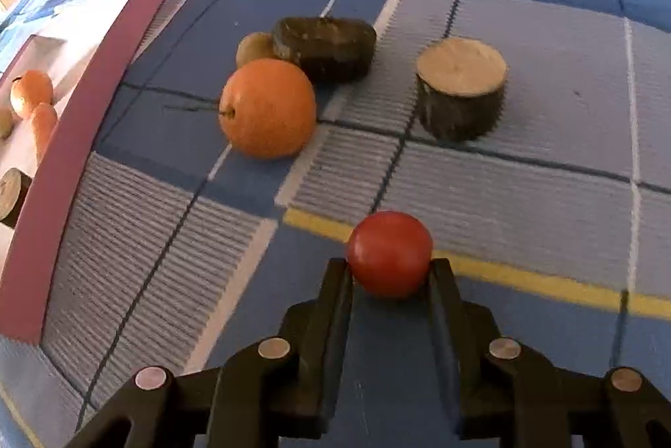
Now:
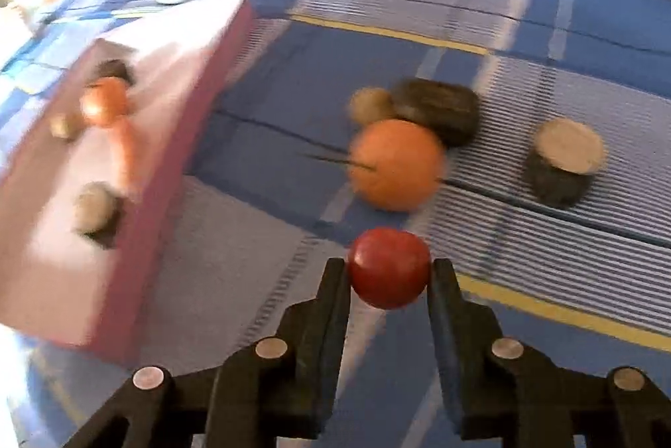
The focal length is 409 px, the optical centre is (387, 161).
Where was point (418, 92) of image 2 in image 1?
[291, 28]
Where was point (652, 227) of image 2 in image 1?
[580, 155]
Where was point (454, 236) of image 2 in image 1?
[339, 181]
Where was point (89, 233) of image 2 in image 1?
[4, 218]
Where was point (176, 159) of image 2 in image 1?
[77, 135]
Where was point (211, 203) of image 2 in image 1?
[110, 174]
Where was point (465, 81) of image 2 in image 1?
[365, 17]
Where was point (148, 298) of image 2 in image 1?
[55, 276]
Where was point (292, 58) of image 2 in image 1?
[197, 21]
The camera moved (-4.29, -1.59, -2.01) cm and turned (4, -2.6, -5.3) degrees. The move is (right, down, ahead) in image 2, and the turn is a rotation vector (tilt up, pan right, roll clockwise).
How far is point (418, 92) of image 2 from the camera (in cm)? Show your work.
Same point in image 1: (291, 28)
Lens distortion: too large to triangulate
Depth ≈ 20.0 cm
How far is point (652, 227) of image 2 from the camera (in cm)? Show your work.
Same point in image 1: (580, 155)
Lens distortion: too large to triangulate
Depth ≈ 15.9 cm
